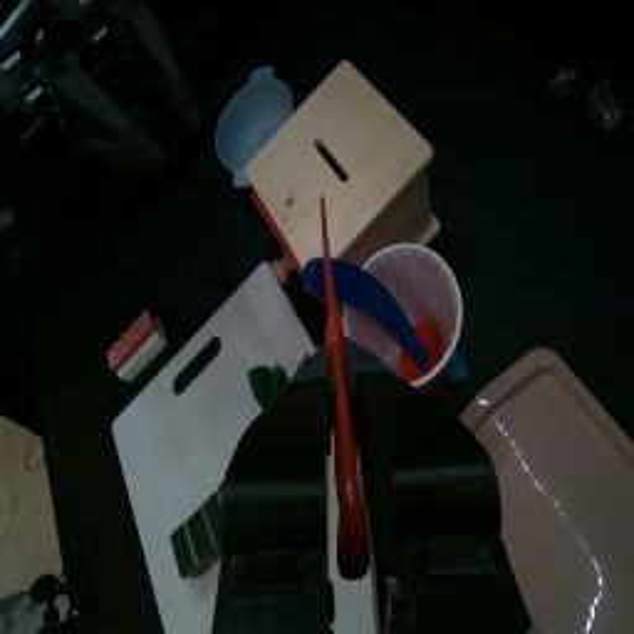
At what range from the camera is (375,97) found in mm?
397

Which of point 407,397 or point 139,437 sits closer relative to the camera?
point 407,397

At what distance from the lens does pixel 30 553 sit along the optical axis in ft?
4.474

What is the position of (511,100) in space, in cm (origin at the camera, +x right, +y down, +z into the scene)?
(23.6, -19.8, 47.4)

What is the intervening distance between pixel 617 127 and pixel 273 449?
47.4 centimetres

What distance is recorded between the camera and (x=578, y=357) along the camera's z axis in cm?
36.8

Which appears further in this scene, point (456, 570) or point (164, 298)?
point (164, 298)

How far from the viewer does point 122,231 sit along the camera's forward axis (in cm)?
63.7

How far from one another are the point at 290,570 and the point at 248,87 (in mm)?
549

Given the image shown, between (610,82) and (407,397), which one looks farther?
(610,82)

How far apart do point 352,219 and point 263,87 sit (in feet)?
0.854

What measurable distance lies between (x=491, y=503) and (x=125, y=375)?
544 mm

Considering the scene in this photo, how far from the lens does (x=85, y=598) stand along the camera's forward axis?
18.31 inches

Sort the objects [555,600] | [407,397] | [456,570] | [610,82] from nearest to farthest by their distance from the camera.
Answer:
[456,570], [407,397], [555,600], [610,82]

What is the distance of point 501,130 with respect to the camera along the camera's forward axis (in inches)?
18.35

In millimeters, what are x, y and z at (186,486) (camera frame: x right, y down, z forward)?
(-159, 154, 464)

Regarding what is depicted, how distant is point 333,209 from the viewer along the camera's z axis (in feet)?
1.242

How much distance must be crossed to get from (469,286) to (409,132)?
0.468 feet

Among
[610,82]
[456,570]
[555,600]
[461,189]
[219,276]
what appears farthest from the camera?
[219,276]

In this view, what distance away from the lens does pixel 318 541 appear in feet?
0.237

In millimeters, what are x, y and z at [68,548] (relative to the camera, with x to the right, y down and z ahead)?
(-322, 224, 493)

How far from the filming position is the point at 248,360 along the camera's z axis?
48.7cm

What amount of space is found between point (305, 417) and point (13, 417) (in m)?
1.277
